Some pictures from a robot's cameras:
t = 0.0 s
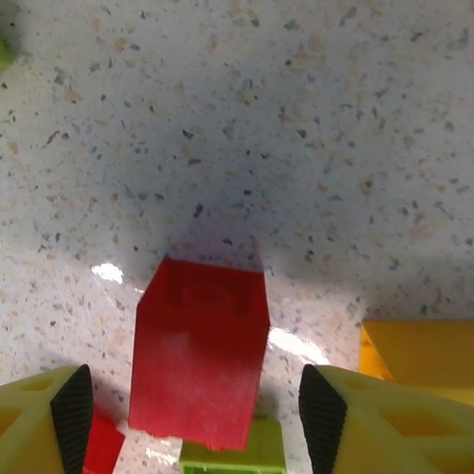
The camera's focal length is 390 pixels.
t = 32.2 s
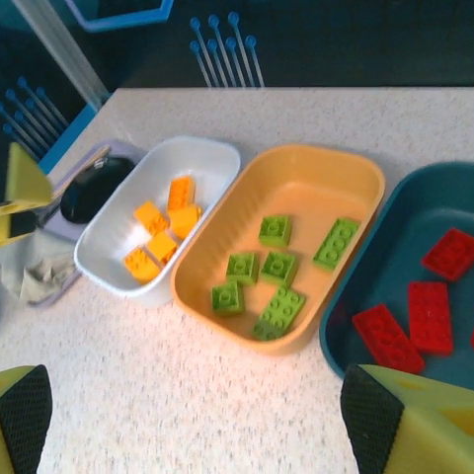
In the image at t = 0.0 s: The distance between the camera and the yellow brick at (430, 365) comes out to 9 cm.
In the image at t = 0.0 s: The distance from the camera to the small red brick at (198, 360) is 9 cm.
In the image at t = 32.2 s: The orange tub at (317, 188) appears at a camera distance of 49 cm.
